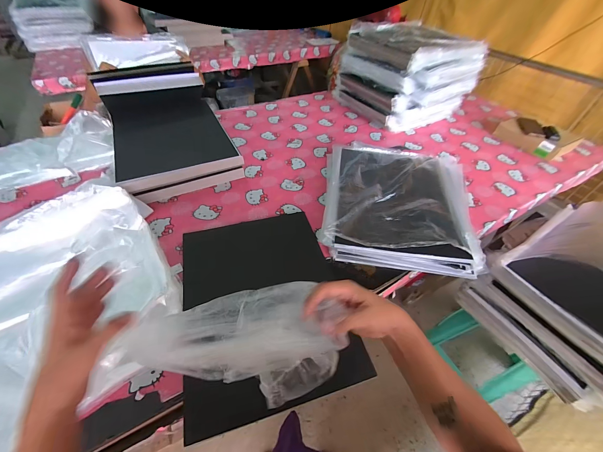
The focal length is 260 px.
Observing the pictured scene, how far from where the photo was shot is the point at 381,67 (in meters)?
1.214

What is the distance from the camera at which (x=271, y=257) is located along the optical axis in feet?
2.606

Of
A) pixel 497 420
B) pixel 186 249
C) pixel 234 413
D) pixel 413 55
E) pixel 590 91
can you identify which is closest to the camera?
pixel 497 420

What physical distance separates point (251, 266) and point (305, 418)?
906mm

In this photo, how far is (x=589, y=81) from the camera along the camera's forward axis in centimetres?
135.2

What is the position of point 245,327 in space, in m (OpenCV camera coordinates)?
(-0.082, 0.148, 0.371)

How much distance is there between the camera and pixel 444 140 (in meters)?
1.281

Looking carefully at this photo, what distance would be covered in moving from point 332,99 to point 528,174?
109.7cm

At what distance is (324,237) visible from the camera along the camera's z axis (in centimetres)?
75.8

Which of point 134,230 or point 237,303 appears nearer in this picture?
point 237,303

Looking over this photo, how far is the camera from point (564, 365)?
82.9 centimetres

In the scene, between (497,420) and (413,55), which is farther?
(413,55)

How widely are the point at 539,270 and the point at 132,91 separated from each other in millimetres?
1671

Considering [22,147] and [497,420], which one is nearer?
[497,420]

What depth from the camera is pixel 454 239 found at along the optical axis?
747 millimetres

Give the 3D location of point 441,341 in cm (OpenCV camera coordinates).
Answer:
(73.7, 60.8, 135.1)

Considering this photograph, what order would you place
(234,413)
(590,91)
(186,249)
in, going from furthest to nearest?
(590,91) → (186,249) → (234,413)

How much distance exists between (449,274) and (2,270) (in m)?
1.204

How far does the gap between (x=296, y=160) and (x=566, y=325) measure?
1051 millimetres

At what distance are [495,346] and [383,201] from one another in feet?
4.616

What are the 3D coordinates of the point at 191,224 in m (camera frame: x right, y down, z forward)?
(-0.351, -0.003, 0.821)

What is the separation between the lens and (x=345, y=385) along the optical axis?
54.7 centimetres

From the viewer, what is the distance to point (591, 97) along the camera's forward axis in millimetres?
1379
